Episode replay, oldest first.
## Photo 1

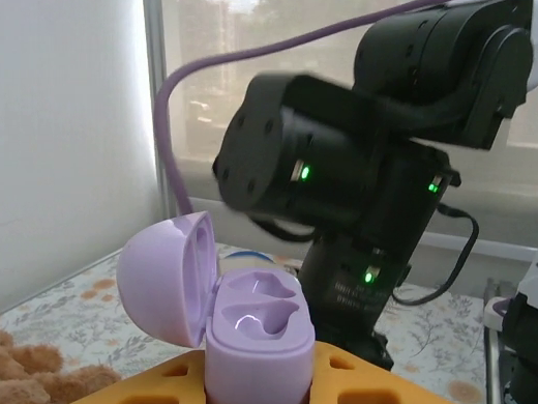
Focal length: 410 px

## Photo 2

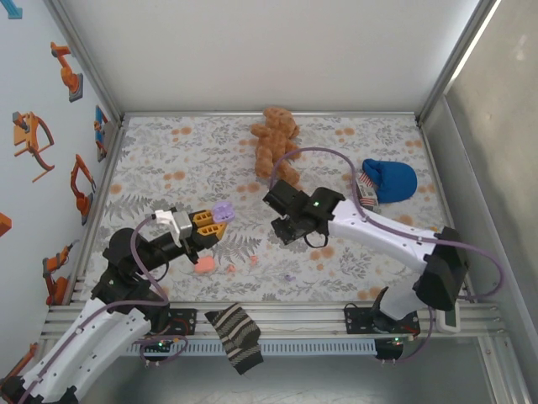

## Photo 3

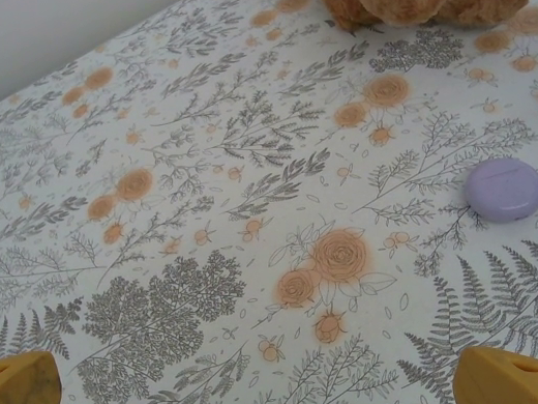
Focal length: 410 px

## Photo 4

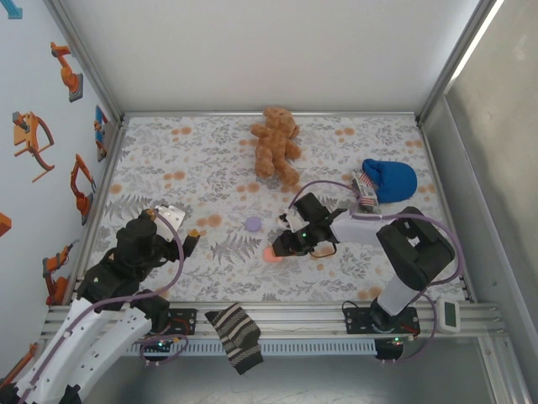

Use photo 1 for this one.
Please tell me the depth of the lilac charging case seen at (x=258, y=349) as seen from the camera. Approximately 66 mm.
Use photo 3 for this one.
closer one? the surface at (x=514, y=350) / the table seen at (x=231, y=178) The surface at (x=514, y=350) is closer.
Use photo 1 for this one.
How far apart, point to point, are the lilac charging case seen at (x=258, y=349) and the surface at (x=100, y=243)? Around 902 mm.
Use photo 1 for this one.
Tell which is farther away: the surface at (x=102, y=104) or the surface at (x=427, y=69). The surface at (x=102, y=104) is deeper.
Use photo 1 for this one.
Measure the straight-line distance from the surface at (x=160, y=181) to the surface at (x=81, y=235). 245 mm
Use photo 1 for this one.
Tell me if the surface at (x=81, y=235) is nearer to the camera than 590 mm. no
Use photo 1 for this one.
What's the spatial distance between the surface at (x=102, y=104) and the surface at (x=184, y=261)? About 865 mm.
